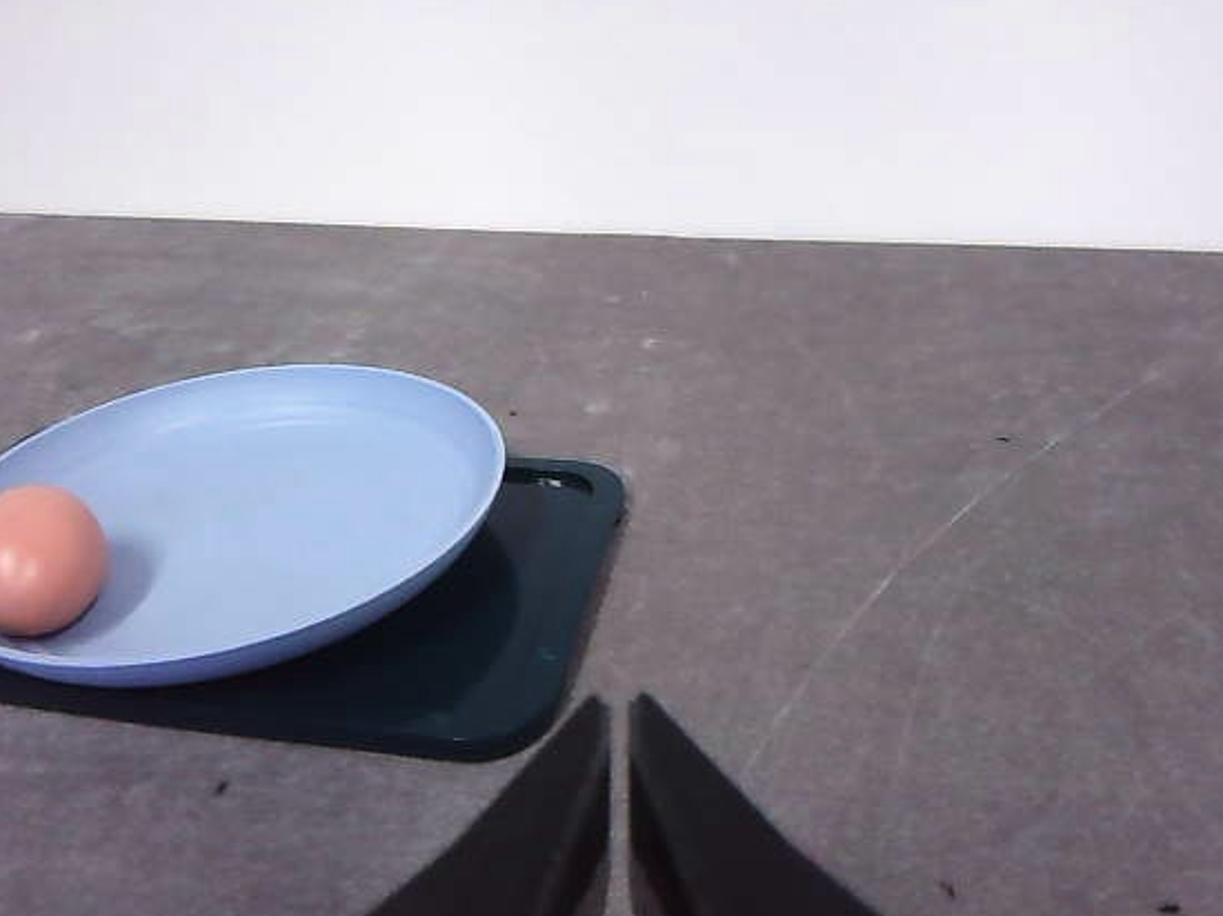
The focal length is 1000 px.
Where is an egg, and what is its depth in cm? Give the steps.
Pixel: (30, 559)
Endpoints: (31, 485), (31, 634)
Size in the image = 634 − 485 = 149 px
Actual size ≈ 5.0 cm
Distance from the camera = focal length × actual size / size in the image = 1000 × 5.0 / 149 = 33.6 cm
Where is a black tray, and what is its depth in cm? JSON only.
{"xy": [459, 676], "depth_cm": 31.3}
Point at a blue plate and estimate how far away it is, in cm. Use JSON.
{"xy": [276, 508], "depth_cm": 38.8}
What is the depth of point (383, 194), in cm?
73.8
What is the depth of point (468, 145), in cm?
71.1
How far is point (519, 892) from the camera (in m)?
0.08
